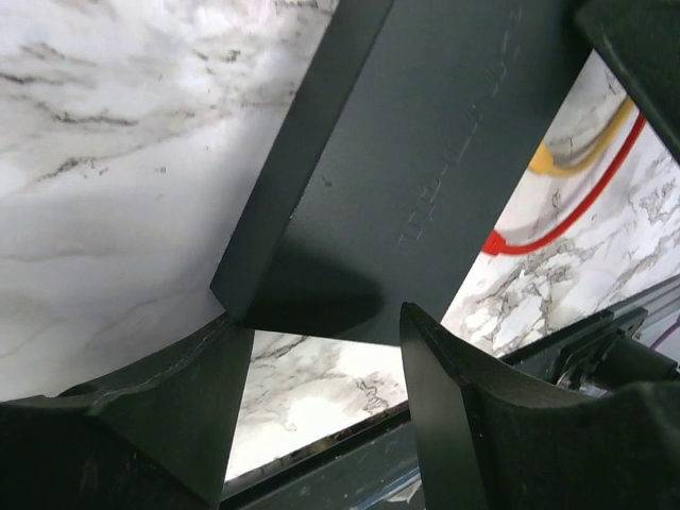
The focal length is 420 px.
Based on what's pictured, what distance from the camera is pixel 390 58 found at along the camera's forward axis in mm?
113

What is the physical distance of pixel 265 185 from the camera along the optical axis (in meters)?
0.128

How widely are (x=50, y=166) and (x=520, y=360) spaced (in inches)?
13.43

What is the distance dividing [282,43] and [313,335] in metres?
0.092

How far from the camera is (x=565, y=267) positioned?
310 mm

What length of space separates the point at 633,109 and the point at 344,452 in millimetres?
280

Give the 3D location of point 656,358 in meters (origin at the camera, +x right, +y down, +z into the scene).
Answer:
(0.316, 0.099, 0.415)

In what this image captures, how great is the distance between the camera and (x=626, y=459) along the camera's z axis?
3.5 cm

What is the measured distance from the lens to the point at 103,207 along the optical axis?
0.109 meters

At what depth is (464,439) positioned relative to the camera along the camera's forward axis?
0.225ft

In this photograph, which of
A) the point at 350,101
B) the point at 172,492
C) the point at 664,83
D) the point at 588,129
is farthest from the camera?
the point at 588,129

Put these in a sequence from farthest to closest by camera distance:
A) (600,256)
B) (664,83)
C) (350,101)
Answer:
(600,256), (664,83), (350,101)

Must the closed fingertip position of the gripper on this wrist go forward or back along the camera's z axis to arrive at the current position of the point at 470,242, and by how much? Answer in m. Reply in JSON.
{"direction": "forward", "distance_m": 0.022}

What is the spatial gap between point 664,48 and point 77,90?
0.174m

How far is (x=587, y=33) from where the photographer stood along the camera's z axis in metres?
0.142

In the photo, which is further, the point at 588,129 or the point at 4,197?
the point at 588,129

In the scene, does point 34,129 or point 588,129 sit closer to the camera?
point 34,129

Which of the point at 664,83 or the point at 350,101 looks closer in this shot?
the point at 350,101

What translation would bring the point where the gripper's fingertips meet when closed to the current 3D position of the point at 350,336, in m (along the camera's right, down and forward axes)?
(0.009, 0.010, 0.006)

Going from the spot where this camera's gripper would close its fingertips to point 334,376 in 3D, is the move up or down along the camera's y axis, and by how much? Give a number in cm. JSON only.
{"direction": "down", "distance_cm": 3.7}

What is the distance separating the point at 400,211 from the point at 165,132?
0.075 metres

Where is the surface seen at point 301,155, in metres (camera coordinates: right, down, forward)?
(-0.012, -0.030, 0.120)

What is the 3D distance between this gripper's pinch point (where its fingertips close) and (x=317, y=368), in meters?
0.051

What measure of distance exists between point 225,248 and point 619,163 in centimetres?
27.1

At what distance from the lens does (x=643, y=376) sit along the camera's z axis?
0.406 m

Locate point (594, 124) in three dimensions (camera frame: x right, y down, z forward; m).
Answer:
(0.149, -0.080, 0.244)

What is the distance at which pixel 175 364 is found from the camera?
0.088 metres
